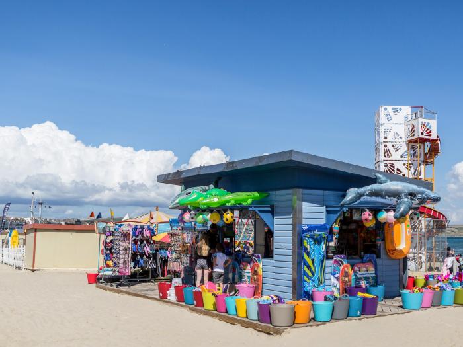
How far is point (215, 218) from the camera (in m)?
13.031
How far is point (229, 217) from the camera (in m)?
12.562
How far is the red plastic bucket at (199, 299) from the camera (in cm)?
1152.3
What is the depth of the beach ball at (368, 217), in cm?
1197.7
